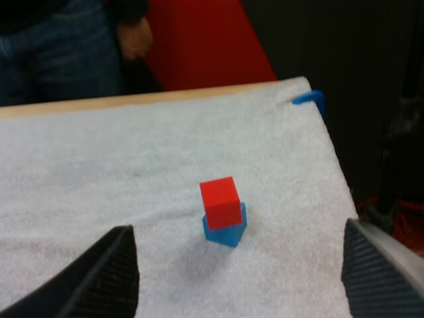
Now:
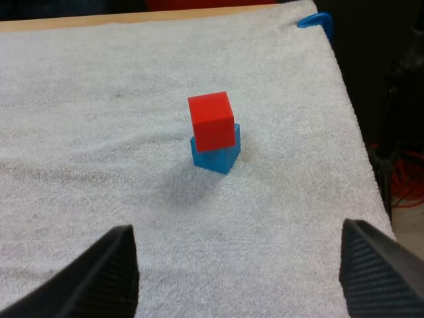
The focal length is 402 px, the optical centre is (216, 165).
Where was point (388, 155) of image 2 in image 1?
[388, 210]
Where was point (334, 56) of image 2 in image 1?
[326, 131]
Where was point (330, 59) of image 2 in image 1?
[323, 134]
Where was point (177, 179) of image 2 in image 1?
[191, 254]
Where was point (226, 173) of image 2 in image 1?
[234, 247]
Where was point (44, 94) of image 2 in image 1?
[69, 175]
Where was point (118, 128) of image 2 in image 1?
[137, 206]
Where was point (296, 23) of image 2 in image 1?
[292, 100]
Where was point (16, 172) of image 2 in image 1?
[47, 251]
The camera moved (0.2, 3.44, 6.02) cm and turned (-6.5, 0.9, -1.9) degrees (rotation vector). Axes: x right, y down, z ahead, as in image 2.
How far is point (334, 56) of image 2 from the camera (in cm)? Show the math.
In image 1: (326, 131)
Lens distortion: small
Corrected for the turn = (326, 131) rotated by (6.5, -0.9, 1.9) degrees = (323, 88)
Disparity in y = 88 − 56 = 32 px
Pixels from centre = 88 − 165 = -77 px
Depth = (focal length × move down − pixels from centre × move ahead) ÷ disparity = (402 × 3.44 − (-77) × 6.02) ÷ 32 = (1382.88 − (-463.54)) ÷ 32 = 1846.42 ÷ 32 = 57.7 cm
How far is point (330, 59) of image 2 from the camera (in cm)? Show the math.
In image 1: (323, 134)
Lens distortion: small
Corrected for the turn = (323, 134) rotated by (6.5, -0.9, 1.9) degrees = (320, 91)
Disparity in y = 91 − 59 = 32 px
Pixels from centre = 91 − 165 = -74 px
Depth = (focal length × move down − pixels from centre × move ahead) ÷ disparity = (402 × 3.44 − (-74) × 6.02) ÷ 32 = (1382.88 − (-445.48)) ÷ 32 = 1828.36 ÷ 32 = 57.1 cm
